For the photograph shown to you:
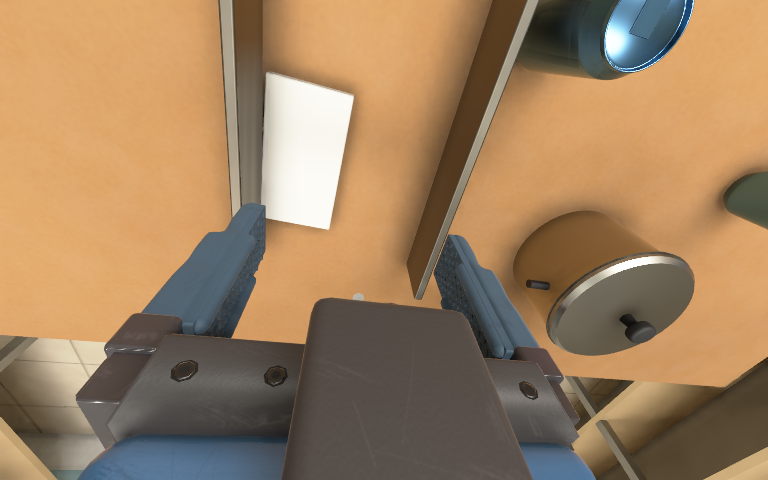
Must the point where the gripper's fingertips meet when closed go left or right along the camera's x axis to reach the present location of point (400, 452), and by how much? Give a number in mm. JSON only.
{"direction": "right", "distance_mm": 16}

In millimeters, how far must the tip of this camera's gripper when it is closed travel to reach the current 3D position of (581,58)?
189

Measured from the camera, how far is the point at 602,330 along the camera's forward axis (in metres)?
0.335

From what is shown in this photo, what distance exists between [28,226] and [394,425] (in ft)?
1.669

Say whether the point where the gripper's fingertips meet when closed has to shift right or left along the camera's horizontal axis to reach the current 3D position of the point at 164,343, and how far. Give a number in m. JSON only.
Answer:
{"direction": "left", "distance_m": 0.033}

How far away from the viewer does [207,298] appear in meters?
0.088

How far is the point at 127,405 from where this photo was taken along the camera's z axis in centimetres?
5.2

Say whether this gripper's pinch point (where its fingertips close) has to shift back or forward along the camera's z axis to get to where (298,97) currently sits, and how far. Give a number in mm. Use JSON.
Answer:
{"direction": "forward", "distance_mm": 112}

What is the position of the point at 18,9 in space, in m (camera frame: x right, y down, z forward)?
(-0.295, -0.186, 0.234)

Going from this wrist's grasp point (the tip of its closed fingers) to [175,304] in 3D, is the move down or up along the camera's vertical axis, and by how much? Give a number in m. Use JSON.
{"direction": "down", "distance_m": 0.017}

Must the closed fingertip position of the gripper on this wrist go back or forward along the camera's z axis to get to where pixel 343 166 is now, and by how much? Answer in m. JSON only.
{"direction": "forward", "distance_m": 0.166}

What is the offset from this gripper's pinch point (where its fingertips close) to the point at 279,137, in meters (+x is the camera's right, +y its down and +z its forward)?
(-0.089, -0.103, 0.130)

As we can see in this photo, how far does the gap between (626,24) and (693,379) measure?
830mm

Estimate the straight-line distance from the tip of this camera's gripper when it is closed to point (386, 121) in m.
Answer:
0.190

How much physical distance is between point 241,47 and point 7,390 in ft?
9.636

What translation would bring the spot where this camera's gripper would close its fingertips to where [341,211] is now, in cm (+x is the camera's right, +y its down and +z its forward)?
(-3.7, -3.6, 19.6)

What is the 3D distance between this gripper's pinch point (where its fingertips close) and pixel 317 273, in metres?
0.261

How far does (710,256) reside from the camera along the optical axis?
438mm

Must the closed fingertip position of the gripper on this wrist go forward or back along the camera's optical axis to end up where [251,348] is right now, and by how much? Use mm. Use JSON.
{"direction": "back", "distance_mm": 91}

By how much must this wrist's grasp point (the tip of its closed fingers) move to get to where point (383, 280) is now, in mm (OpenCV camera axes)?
(14, 57, 260)
